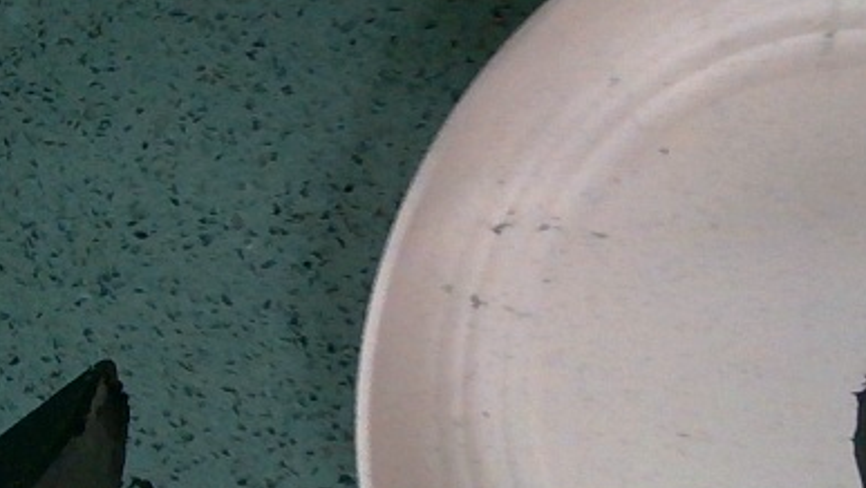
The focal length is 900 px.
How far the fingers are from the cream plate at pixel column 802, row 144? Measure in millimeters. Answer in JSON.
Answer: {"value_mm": 136}
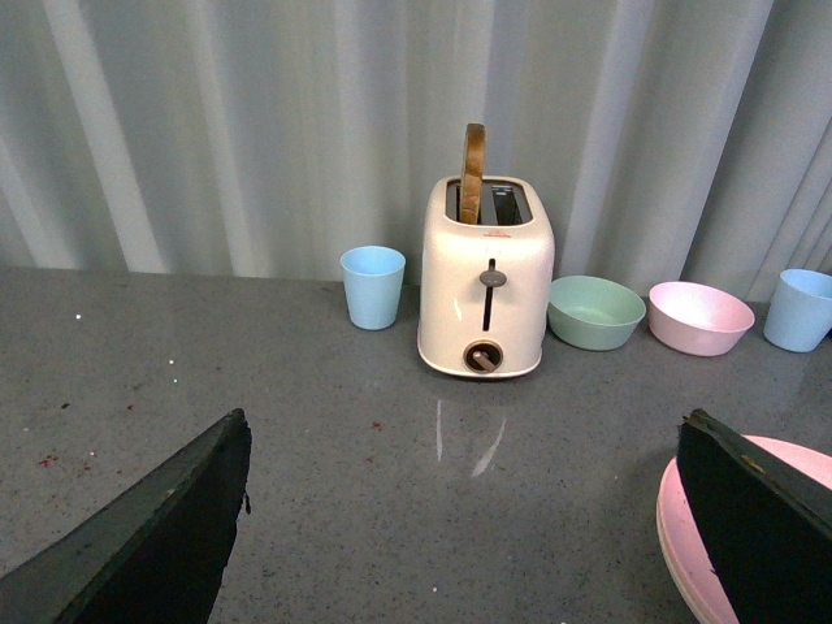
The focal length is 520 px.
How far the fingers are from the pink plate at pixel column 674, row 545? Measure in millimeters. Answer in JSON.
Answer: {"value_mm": 351}
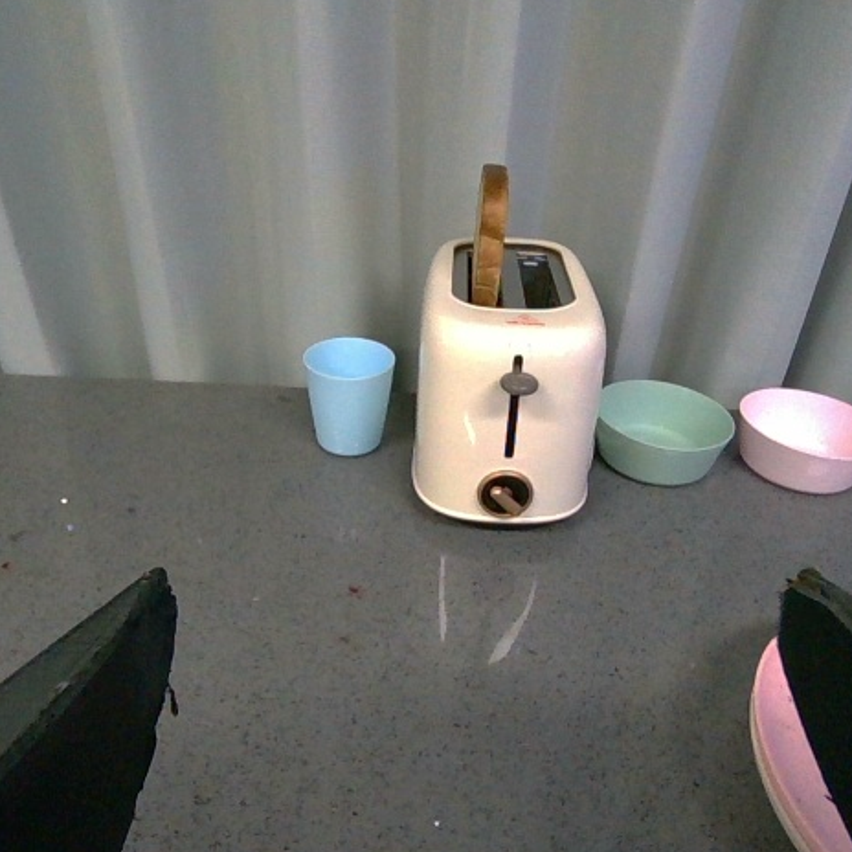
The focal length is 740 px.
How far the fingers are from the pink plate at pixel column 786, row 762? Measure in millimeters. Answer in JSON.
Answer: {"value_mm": 367}
